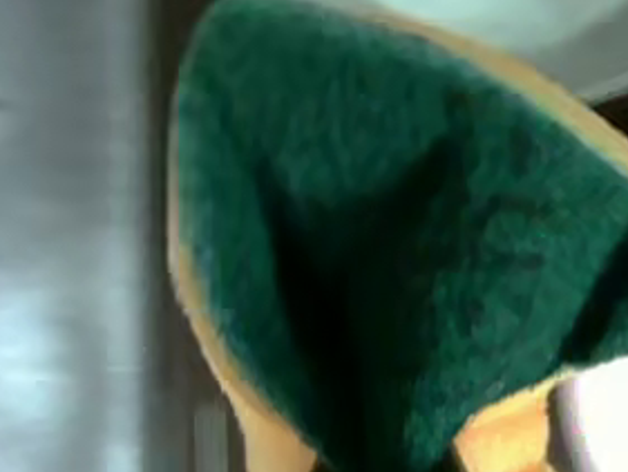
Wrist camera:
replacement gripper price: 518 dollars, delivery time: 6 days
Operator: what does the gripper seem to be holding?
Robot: a sponge
Operator: which is nearer, pixel (396, 61) or pixel (110, 155)
Robot: pixel (396, 61)
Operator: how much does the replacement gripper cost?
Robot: the replacement gripper costs 518 dollars.
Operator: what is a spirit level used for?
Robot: it's used to check whether a surface is perfectly horizontal or vertical.
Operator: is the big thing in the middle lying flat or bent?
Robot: bent into a fold
Operator: Depth to pixel (398, 289), please.
Robot: approximately 0.085 meters
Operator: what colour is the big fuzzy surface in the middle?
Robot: dark green
Operator: need distance pixel (398, 289) to the green-faced yellow sponge at (416, 233)
Robot: approximately 0.007 meters
Operator: Which sits in front relative to the camera, the green-faced yellow sponge at (416, 233) or pixel (577, 437)?
Robot: the green-faced yellow sponge at (416, 233)
